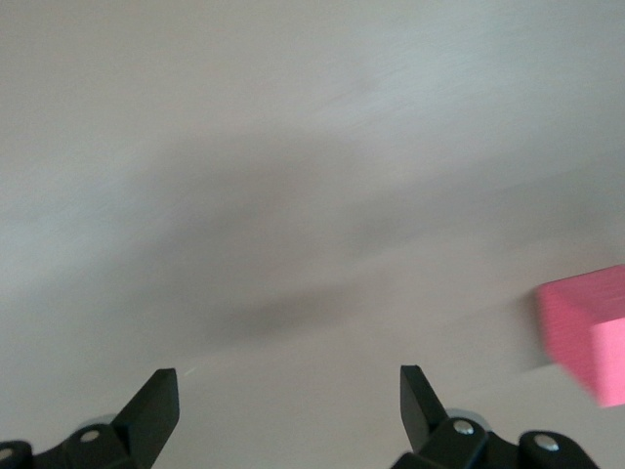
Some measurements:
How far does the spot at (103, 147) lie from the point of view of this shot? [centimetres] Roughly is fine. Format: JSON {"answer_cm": 25}
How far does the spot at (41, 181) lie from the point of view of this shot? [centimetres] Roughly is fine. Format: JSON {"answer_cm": 25}
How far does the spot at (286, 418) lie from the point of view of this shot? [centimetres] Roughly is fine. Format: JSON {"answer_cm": 30}
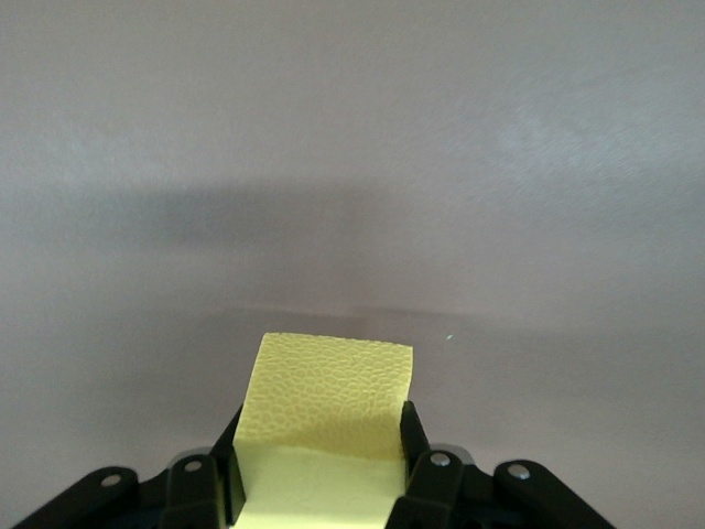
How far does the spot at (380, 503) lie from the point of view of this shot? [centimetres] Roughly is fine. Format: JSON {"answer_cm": 12}
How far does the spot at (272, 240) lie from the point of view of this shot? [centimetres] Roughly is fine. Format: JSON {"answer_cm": 23}
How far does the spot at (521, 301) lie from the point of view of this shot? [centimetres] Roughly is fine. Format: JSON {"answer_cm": 22}
